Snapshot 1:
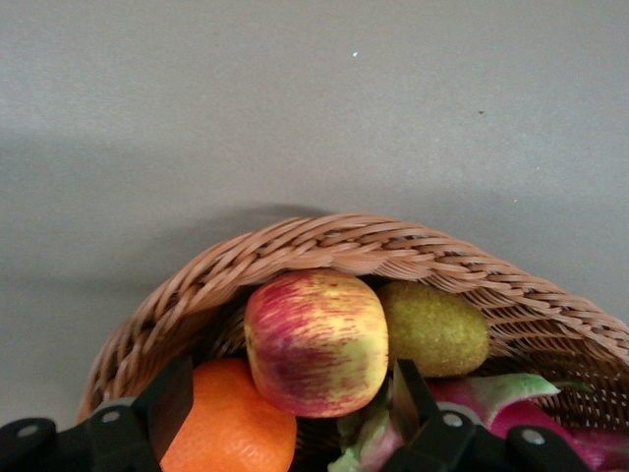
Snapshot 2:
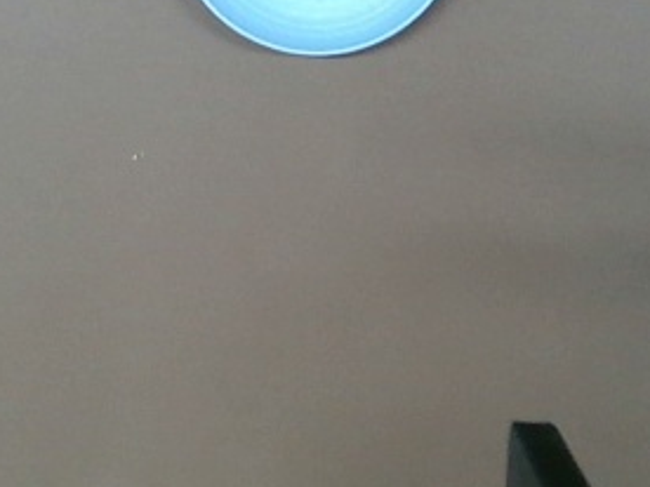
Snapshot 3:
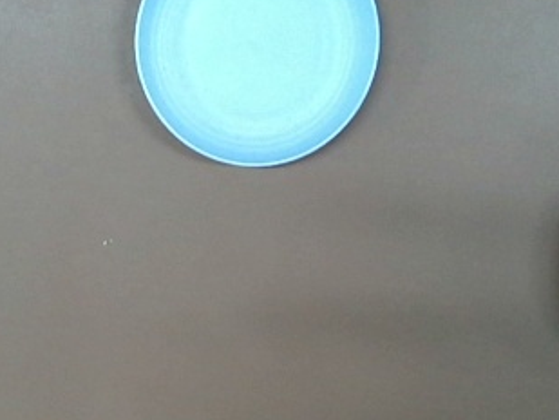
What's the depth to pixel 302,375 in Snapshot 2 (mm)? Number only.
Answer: 703
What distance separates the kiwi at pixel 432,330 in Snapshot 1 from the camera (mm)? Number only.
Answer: 186
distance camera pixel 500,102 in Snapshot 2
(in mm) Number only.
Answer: 645
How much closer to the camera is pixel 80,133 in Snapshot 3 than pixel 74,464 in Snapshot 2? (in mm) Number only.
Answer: 118
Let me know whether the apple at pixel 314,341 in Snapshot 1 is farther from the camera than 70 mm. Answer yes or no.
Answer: Yes.
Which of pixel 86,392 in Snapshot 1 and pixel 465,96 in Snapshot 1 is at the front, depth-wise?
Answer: pixel 86,392 in Snapshot 1
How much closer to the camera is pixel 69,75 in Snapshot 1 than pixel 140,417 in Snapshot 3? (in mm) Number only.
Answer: 462
